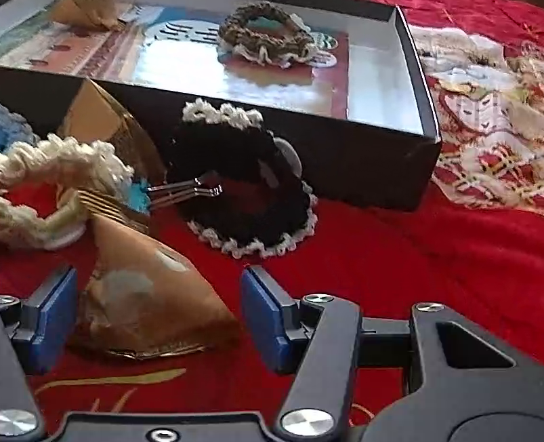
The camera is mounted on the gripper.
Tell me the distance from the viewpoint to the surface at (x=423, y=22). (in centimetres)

46.6

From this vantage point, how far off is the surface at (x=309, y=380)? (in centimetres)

7.3

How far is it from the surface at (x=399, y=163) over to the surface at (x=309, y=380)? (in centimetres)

16.6

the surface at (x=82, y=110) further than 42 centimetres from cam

No

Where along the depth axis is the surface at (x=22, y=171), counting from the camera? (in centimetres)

15.7

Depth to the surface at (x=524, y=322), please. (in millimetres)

193

